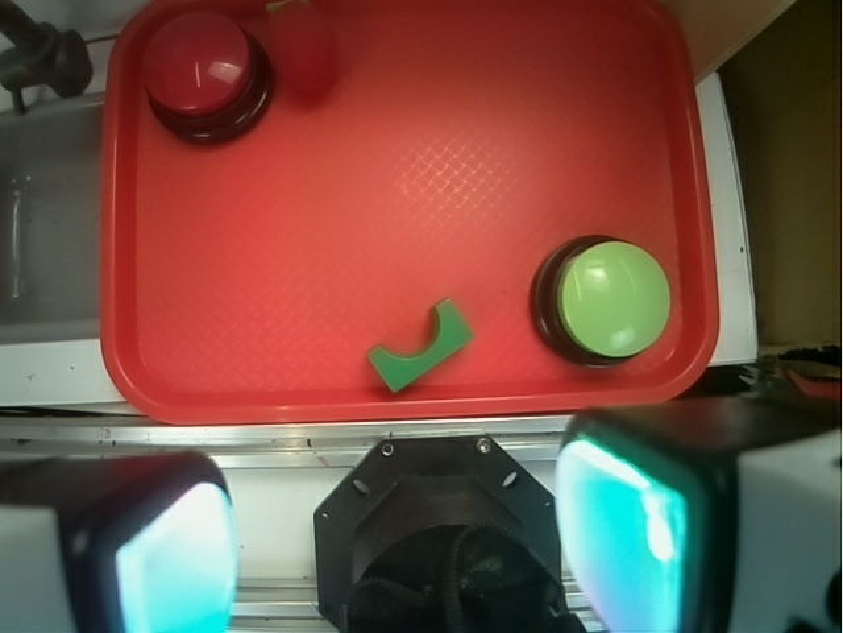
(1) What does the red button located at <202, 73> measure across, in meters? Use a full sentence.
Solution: Width-wise, the red button located at <202, 73> comes in at 0.085m.
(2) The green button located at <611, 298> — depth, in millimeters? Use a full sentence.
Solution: The green button located at <611, 298> lies at roughly 262mm from the camera.
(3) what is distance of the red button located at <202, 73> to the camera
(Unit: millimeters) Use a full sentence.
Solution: The camera is separated from the red button located at <202, 73> by 261mm.
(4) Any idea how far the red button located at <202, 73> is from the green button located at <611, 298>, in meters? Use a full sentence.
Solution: The distance from the red button located at <202, 73> to the green button located at <611, 298> is 0.290m.
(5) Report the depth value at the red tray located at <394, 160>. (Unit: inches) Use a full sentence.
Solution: Measured from the camera, the red tray located at <394, 160> is 11.7in away.
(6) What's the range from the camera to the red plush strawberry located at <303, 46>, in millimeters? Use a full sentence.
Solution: From the viewpoint of this photo, the red plush strawberry located at <303, 46> is 267mm away.
